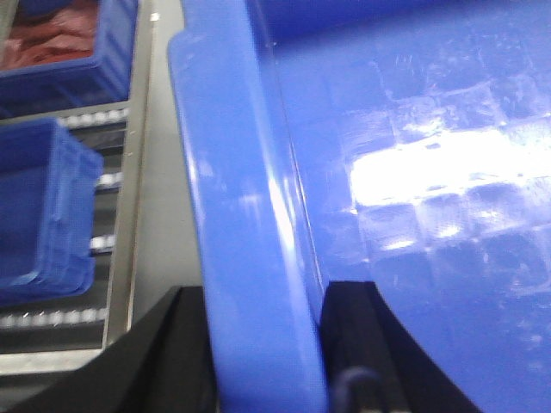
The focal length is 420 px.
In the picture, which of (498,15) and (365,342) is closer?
(365,342)

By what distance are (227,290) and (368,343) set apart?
30mm

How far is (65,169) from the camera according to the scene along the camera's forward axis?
82.3 cm

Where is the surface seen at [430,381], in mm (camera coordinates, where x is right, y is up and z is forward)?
(28, -33, 73)

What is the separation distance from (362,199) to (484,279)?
0.082 meters

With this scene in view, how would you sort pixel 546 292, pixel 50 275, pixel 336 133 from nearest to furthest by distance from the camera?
pixel 546 292, pixel 336 133, pixel 50 275

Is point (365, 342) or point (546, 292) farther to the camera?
point (546, 292)

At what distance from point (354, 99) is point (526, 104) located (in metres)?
0.109

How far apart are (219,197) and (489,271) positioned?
0.211 metres

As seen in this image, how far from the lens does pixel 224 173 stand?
98mm

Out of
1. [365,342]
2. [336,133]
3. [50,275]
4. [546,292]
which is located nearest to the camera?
[365,342]

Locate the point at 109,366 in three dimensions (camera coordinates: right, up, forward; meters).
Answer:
(-0.027, -0.032, 0.075)

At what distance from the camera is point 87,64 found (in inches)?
33.17

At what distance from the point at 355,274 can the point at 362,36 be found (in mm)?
159

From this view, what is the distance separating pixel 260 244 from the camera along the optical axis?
0.092m

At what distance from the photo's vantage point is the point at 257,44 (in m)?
0.263

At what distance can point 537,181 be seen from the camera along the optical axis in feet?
0.864

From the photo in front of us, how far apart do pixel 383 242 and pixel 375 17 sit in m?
0.156

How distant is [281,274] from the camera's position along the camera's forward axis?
0.296 feet

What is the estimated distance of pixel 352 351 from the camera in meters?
0.081

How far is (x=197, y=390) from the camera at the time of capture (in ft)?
0.247

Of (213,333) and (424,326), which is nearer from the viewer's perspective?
(213,333)

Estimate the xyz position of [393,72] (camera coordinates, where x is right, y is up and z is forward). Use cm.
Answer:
(8.4, 7.5, 28.0)
